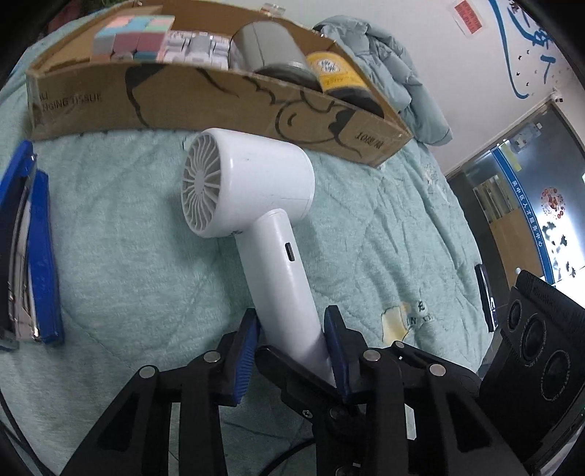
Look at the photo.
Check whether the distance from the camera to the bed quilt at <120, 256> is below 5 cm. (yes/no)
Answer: No.
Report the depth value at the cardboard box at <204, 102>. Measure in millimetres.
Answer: About 148 mm.
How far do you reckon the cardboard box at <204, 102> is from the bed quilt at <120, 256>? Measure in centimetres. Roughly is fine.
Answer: About 14 cm.
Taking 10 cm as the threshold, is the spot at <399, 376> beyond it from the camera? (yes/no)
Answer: No.
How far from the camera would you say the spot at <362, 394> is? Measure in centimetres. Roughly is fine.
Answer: About 7 cm.
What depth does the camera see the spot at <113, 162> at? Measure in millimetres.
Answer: About 123 mm.
